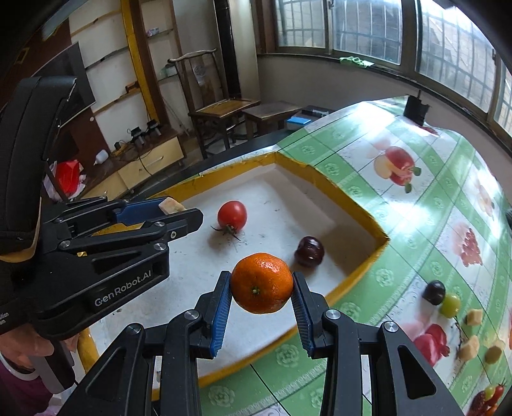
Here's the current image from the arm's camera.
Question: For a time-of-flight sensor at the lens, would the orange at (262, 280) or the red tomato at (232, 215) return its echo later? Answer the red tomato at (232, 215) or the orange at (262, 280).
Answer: the red tomato

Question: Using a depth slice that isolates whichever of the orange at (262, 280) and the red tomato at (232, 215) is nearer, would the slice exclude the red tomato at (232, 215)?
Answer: yes

